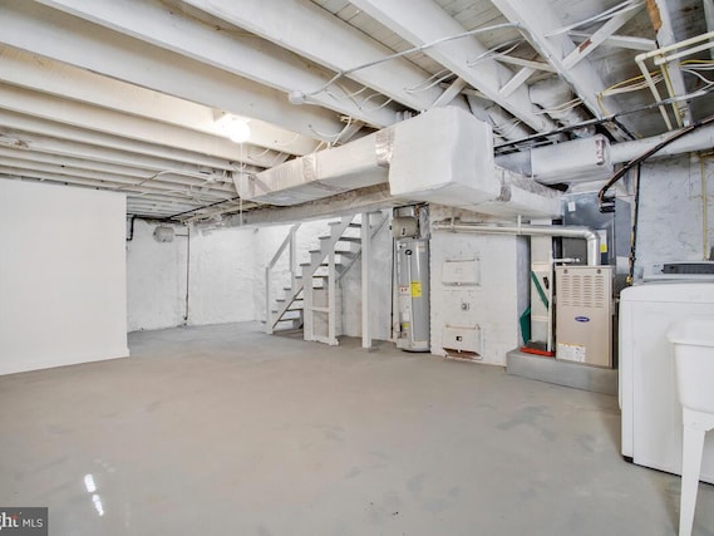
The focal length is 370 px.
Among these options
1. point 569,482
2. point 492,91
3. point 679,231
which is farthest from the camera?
point 679,231

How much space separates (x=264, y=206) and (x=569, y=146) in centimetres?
430

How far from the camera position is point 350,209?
14.6ft

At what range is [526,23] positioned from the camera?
61.4 inches

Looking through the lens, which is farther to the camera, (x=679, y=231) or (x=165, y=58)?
(x=679, y=231)

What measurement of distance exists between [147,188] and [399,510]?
4.86 m

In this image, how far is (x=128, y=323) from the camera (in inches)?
270

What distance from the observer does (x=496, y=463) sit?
6.54 feet

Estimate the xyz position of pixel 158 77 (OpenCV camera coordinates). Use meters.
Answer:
(-1.10, -1.06, 2.10)

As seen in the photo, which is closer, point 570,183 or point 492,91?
point 492,91

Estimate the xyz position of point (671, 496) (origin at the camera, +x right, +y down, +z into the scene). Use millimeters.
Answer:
(1437, 1042, 1683)

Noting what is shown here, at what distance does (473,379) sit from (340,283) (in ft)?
10.3

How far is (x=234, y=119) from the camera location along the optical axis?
111 inches

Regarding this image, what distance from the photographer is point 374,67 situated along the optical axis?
6.70 feet

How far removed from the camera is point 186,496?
176 cm

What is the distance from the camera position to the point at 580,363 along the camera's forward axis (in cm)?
327

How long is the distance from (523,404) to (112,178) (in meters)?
4.92

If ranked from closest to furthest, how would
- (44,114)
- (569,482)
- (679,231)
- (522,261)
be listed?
(569,482), (44,114), (679,231), (522,261)

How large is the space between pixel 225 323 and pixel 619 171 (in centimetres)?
720

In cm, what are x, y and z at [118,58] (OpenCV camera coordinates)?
(-124, -109, 197)

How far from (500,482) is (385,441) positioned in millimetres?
688

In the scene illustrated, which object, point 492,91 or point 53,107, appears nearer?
point 492,91

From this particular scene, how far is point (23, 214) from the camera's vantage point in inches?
165
